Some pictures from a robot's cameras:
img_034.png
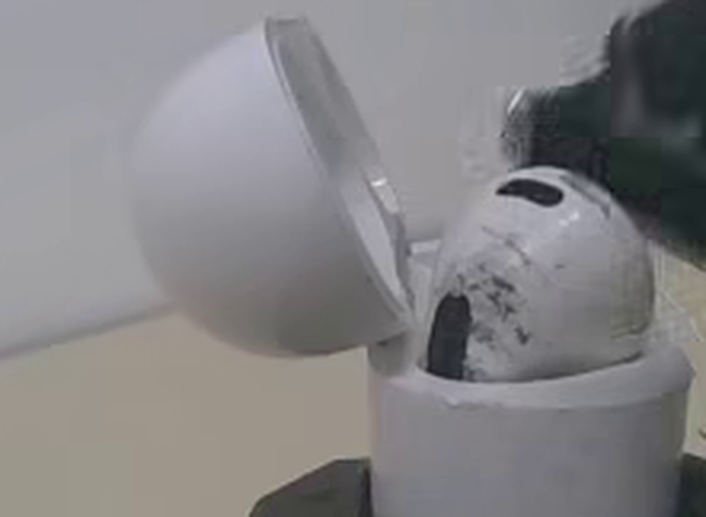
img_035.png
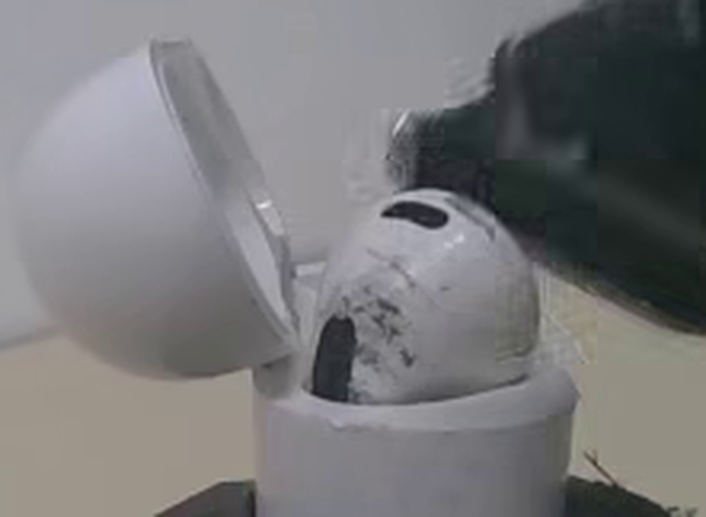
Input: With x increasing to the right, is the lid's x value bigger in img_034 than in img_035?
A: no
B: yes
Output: B: yes
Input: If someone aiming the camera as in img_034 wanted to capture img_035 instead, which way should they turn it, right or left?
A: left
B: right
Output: B: right
